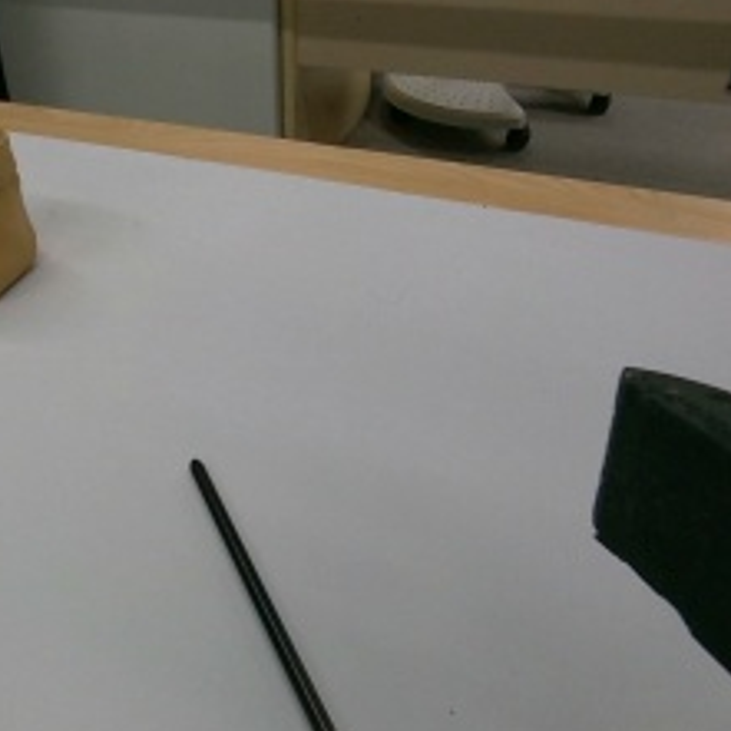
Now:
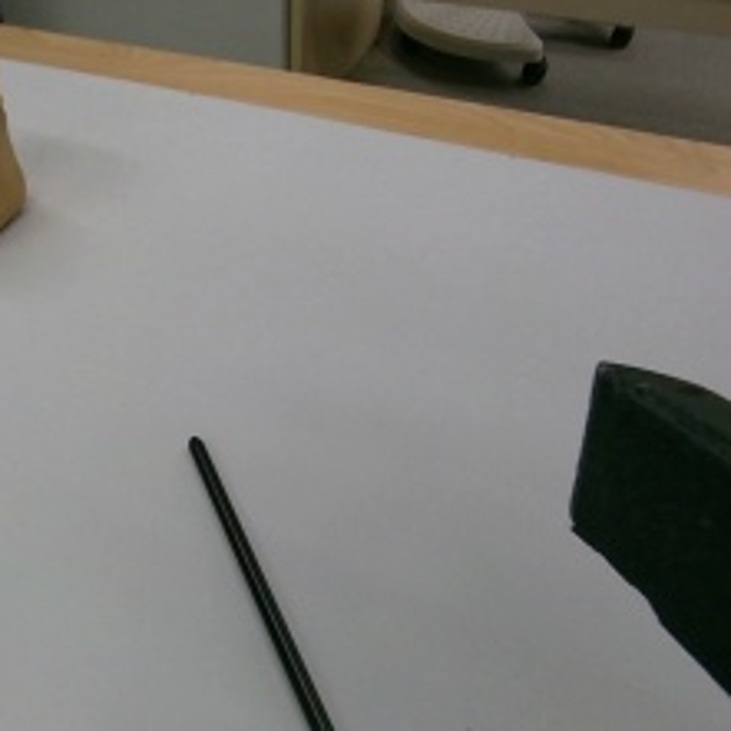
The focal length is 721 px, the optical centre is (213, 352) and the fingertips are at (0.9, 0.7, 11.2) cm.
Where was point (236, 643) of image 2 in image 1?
[236, 647]
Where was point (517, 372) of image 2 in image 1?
[505, 400]
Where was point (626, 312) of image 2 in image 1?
[600, 344]
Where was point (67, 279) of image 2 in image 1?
[75, 324]
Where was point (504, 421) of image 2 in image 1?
[496, 445]
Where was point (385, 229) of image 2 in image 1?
[371, 274]
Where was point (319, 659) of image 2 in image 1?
[319, 662]
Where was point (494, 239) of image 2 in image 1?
[472, 281]
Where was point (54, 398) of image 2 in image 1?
[61, 429]
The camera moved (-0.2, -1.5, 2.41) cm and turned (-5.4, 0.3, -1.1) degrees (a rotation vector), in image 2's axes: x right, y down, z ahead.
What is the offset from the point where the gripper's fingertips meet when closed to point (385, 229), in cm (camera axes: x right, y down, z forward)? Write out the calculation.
Same point in image 1: (371, 274)
Lens distortion: small
Without the rotation = (371, 274) rotated by (5.4, -0.3, 1.1) degrees = (371, 208)
Disparity in y = 208 - 229 = -21 px
Pixels from centre = 208 - 352 = -144 px
Depth = (focal length * move down - pixels from centre * move ahead) / disparity = (721 * (-1.5) - (-144) * 2.41) / (-21) = (-1081.5 - (-347.04)) / (-21) = -734.46 / (-21) = 35.0 cm
Right of the camera = (x - centre x) * depth / focal length = (385 - 213) * 35.0 / 721 = 8.3 cm
Down from the camera = (y - centre y) * depth / focal length = (229 - 352) * 35.0 / 721 = -6.0 cm
From the fingertips = (right, down, depth) - fingertips = (8.3, -6.0, 35.0) - (0.9, 0.7, 11.2) = (7.4, -6.7, 23.8) cm
Between the fingers? no
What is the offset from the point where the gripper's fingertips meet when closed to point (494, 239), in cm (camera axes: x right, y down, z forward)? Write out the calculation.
Same point in image 1: (472, 281)
Lens distortion: small
Without the rotation = (472, 281) rotated by (5.4, -0.3, 1.1) degrees = (473, 217)
Disparity in y = 217 - 239 = -22 px
Pixels from centre = 217 - 352 = -135 px
Depth = (focal length * move down - pixels from centre * move ahead) / disparity = (721 * (-1.5) - (-135) * 2.41) / (-22) = (-1081.5 - (-325.35)) / (-22) = -756.15 / (-22) = 34.4 cm
Right of the camera = (x - centre x) * depth / focal length = (494 - 213) * 34.4 / 721 = 13.4 cm
Down from the camera = (y - centre y) * depth / focal length = (239 - 352) * 34.4 / 721 = -5.4 cm
From the fingertips = (right, down, depth) - fingertips = (13.4, -5.4, 34.4) - (0.9, 0.7, 11.2) = (12.5, -6.1, 23.2) cm
Between the fingers? no
